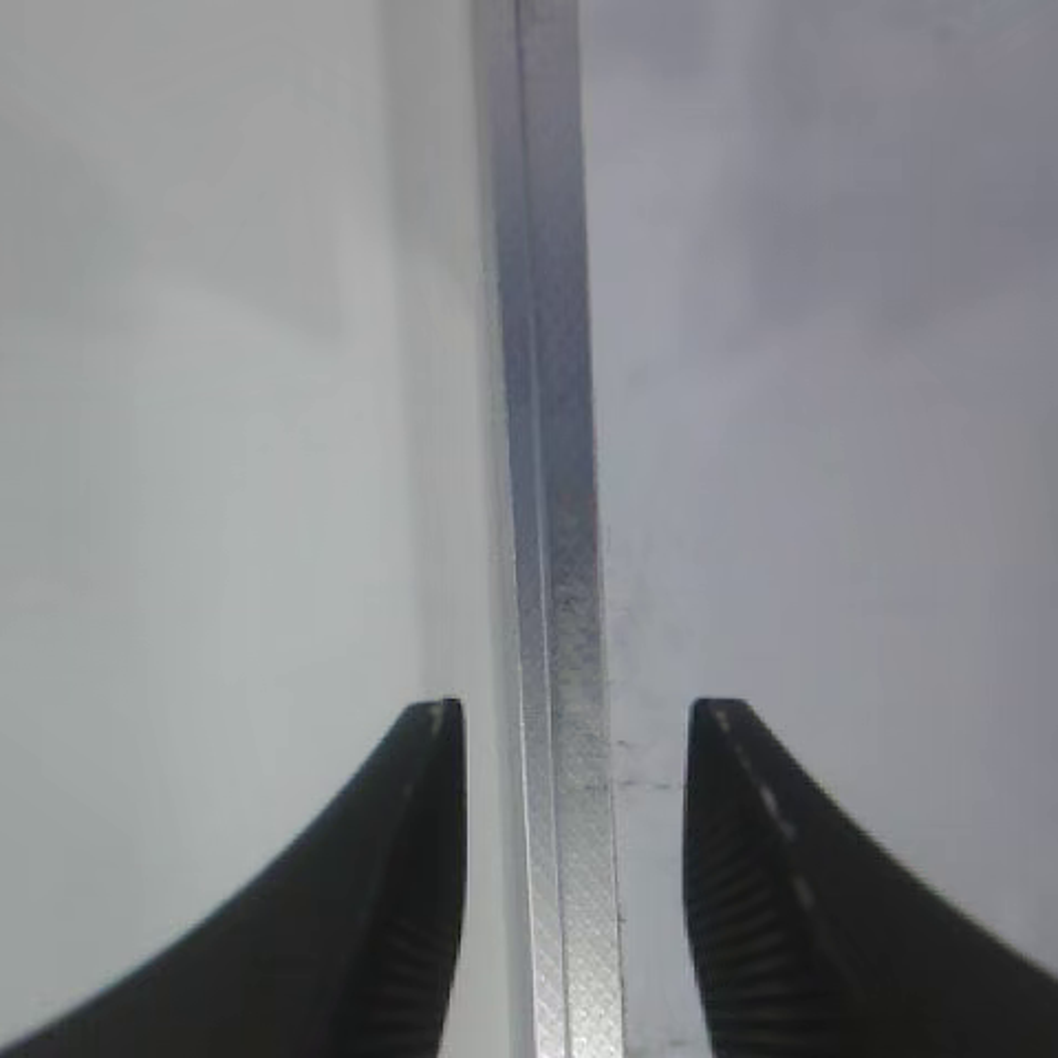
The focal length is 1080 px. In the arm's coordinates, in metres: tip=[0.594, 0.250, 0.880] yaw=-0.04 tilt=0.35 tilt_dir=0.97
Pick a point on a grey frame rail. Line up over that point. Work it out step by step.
Grey frame rail: at (554, 552)
Going straight down, the gripper lands at: (490, 655)
Error right in the image ≈ 0.012 m
Error up in the image ≈ 0.020 m
Image right, in the arm's axes = (cos(yaw), sin(yaw)) = (cos(-0.04), sin(-0.04)) = (0.999, -0.040)
Image up, in the arm's axes = (-sin(yaw), cos(yaw)) = (0.040, 0.999)
Move = error right × image right + error up × image up = 0.012 × (0.999, -0.040) + 0.020 × (0.040, 0.999) = (0.013, 0.019) m
New position = tip + move = (0.594, 0.250) + (0.013, 0.019) = (0.607, 0.269) m
Distance to move = √(0.013² + 0.019²) = 0.023 m
Lined up already (within 0.02 m)? 0.023 ≥ 0.02, so no
